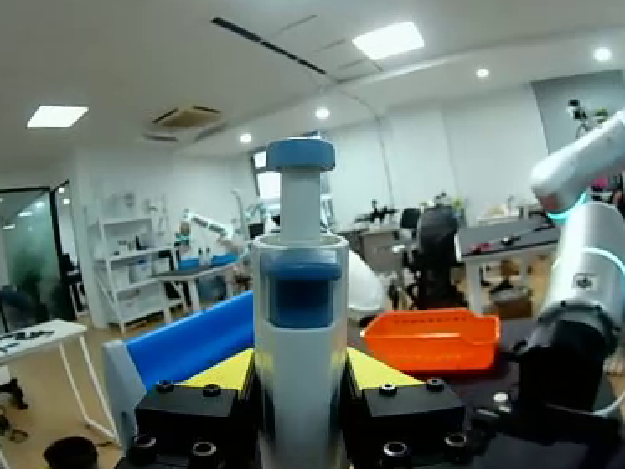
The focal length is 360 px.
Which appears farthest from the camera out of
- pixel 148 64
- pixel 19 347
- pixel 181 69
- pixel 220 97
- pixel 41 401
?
pixel 220 97

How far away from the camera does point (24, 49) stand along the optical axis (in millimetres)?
1663

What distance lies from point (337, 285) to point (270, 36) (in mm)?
3077

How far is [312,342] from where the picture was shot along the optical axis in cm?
8.3

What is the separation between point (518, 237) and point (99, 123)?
14.206 feet

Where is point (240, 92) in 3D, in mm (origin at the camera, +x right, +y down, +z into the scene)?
(-821, -1628, 3814)

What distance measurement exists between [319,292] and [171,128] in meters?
4.966

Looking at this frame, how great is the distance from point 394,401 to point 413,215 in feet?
9.570

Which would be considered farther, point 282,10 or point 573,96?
point 573,96

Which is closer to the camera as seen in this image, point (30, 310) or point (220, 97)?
point (220, 97)

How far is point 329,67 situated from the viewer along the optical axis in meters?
3.567

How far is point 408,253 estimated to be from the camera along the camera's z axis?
3142 mm

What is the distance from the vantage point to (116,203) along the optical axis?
437.2 centimetres

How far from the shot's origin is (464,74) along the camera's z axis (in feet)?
12.935

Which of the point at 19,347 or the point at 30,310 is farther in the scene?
the point at 30,310

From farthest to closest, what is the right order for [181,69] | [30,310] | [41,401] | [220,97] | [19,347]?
[30,310] → [220,97] → [181,69] → [41,401] → [19,347]

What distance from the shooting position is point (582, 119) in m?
1.802

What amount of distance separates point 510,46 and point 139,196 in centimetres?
528.0

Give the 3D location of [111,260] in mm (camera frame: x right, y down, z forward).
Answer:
(-2592, 359, 4084)

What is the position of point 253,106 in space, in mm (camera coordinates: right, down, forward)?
(-751, -1658, 4359)

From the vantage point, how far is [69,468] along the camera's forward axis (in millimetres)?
1012

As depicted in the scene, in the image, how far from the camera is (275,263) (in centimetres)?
8.3

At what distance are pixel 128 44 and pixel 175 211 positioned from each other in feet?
11.042
